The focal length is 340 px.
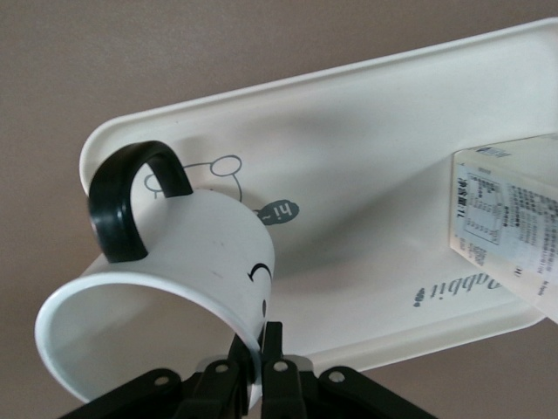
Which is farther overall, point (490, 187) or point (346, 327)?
point (346, 327)

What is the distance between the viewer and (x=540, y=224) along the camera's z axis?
0.169m

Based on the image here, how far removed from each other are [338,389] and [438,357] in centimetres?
22.7

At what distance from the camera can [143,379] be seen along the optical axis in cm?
10.9

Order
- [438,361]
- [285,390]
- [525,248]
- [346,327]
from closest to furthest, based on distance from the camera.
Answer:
[285,390], [525,248], [346,327], [438,361]

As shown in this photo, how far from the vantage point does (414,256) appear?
0.802 feet

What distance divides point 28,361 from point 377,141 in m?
0.288

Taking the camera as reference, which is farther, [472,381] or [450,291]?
[472,381]

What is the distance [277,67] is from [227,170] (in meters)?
0.066

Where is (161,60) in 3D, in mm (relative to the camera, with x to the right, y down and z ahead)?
(-65, -83, 183)

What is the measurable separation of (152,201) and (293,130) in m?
0.096

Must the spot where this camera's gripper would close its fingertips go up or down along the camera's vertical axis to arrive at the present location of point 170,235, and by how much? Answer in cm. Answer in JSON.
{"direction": "up", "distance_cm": 5.3}

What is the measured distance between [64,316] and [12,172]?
0.378 feet

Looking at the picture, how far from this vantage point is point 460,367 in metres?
0.292

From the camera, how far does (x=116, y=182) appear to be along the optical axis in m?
0.113

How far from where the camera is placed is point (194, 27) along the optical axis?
0.179 meters

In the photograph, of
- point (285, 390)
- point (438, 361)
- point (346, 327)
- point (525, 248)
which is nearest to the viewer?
point (285, 390)

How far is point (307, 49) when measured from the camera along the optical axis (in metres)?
0.189

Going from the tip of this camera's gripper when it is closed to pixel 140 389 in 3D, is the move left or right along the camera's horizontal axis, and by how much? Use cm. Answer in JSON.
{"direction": "left", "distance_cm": 3.3}

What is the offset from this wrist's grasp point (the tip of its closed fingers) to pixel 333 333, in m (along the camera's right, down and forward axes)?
(0.050, 0.031, 0.097)

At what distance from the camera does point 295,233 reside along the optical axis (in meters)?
0.226

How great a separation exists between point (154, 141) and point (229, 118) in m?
0.066

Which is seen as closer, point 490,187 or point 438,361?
point 490,187

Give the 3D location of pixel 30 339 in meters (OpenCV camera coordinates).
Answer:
(-0.177, 0.088, 0.235)

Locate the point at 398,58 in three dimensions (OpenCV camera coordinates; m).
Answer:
(0.066, -0.089, 0.192)

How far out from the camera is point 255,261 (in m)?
0.153

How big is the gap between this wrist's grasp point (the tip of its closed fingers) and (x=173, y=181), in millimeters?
89
